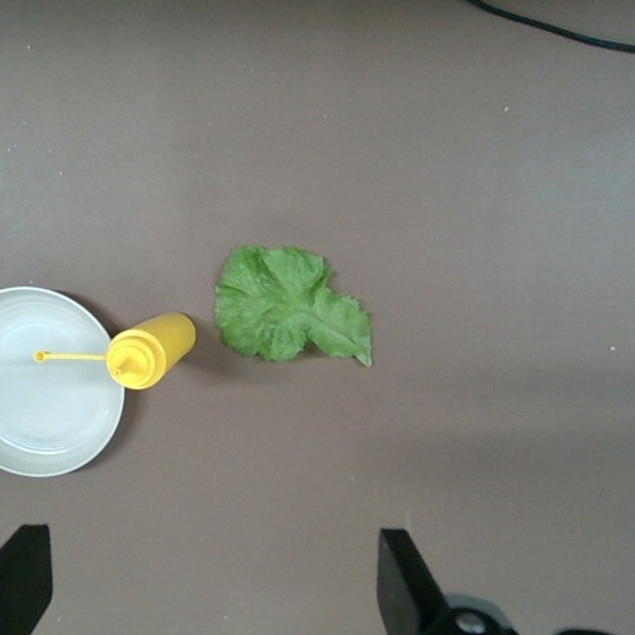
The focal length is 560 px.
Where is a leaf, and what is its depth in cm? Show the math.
Pixel: (276, 305)
Edges: (215, 300), (361, 307)
Span in the image = √((361 − 215)² + (307 − 300)²) = 146 px
True span ≈ 14.3 cm
Distance = focal length × true span ÷ span in the image = 560 × 14.3 ÷ 146 = 54.8 cm
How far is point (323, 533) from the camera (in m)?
0.590
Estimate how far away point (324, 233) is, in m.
0.546
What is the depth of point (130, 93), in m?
0.542
